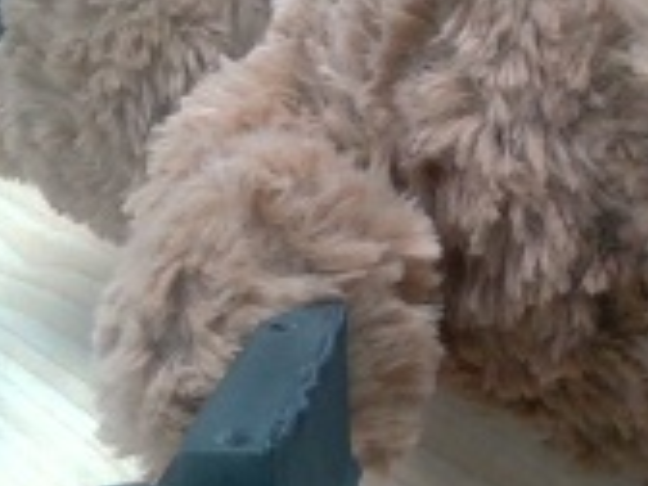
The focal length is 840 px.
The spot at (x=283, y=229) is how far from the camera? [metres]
0.107
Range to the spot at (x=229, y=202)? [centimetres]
11.0
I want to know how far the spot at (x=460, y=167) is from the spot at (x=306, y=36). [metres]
0.043
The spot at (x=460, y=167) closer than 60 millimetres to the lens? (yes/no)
No
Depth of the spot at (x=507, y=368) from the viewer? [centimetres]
11.9
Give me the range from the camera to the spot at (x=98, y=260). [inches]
12.2
